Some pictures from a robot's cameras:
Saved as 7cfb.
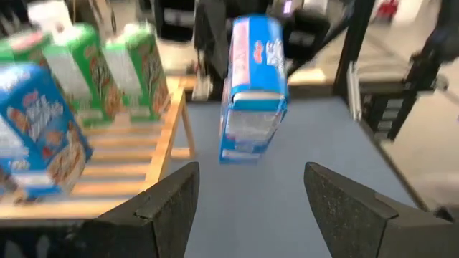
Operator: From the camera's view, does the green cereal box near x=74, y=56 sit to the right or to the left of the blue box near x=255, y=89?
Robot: left
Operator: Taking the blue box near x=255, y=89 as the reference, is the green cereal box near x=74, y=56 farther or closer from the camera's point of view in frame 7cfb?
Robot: farther
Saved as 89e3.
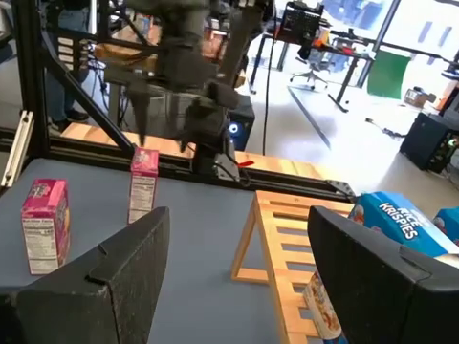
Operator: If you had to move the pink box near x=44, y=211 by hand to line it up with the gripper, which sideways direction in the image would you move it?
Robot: right
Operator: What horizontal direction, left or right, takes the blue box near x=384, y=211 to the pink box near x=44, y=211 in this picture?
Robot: left
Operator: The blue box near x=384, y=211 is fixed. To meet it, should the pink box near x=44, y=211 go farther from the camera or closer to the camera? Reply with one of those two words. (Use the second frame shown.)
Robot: closer
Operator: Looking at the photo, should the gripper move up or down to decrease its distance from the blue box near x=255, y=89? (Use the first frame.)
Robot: up
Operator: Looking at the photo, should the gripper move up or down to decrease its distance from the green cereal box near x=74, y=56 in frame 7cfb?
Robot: up
